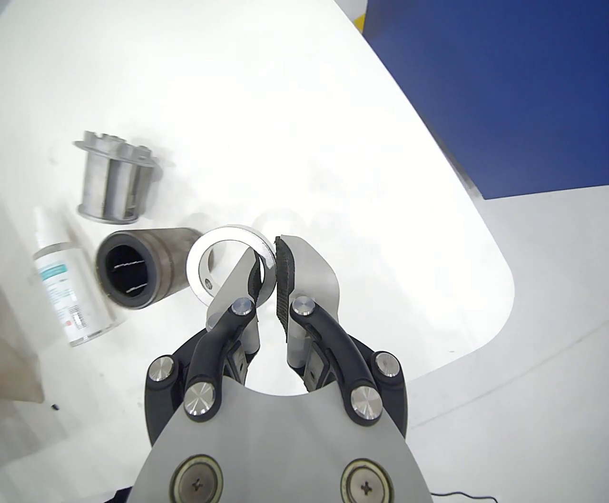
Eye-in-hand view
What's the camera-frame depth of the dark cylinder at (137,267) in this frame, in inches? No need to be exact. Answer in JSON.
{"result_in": 7}
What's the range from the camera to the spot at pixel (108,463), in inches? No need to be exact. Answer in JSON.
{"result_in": 10}
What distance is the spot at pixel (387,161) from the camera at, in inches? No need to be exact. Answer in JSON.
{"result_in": 7}
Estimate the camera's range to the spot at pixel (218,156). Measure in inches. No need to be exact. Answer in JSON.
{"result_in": 8}
